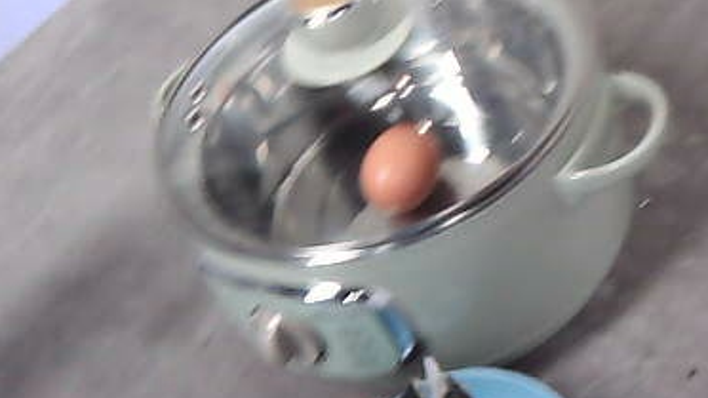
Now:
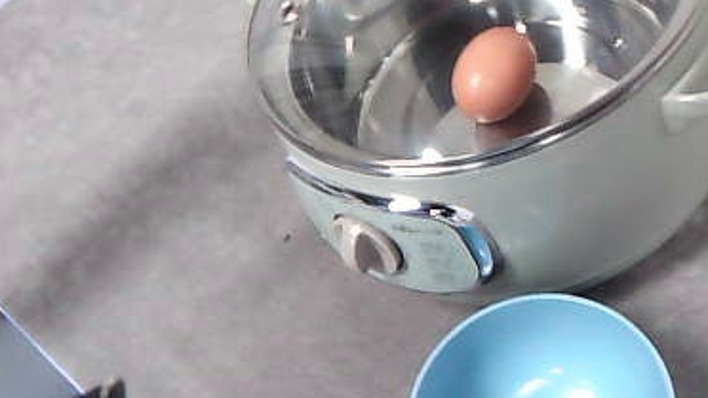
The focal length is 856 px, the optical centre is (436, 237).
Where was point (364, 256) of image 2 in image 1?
[283, 348]
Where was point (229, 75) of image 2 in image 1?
[140, 189]
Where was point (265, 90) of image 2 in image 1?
[176, 198]
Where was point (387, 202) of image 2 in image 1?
[304, 293]
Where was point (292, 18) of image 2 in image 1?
[199, 125]
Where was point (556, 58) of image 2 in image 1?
[458, 154]
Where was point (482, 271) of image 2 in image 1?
[402, 352]
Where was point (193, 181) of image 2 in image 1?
[107, 296]
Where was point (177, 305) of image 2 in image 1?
out of view
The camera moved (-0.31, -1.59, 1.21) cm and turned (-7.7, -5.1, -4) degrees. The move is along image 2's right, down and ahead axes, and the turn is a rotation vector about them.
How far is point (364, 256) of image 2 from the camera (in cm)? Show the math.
Match in image 1: (283, 348)
Lens distortion: small
Corrected for the turn = (283, 348) rotated by (7.7, 5.1, 4) degrees = (358, 224)
Disparity in y = 224 - 256 = -32 px
Pixels from centre = 224 - 237 = -13 px
Depth = (focal length * move down - pixels from centre * move ahead) / disparity = (856 * (-1.59) - (-13) * 1.21) / (-32) = (-1361.04 - (-15.73)) / (-32) = -1345.31 / (-32) = 42.0 cm
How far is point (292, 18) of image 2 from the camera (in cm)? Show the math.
Match in image 1: (199, 125)
Lens distortion: small
Corrected for the turn = (199, 125) rotated by (7.7, 5.1, 4) degrees = (286, -5)
Disparity in y = -5 - 18 = -23 px
Pixels from centre = -5 - 237 = -242 px
Depth = (focal length * move down - pixels from centre * move ahead) / disparity = (856 * (-1.59) - (-242) * 1.21) / (-23) = (-1361.04 - (-292.82)) / (-23) = -1068.22 / (-23) = 46.4 cm
